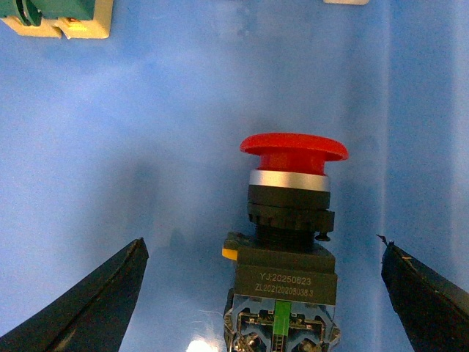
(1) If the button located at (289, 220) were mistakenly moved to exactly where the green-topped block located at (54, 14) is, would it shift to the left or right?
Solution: Left
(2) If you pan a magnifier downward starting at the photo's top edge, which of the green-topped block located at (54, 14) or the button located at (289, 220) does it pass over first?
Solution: The green-topped block
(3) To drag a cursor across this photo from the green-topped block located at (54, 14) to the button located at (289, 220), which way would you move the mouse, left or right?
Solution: Right
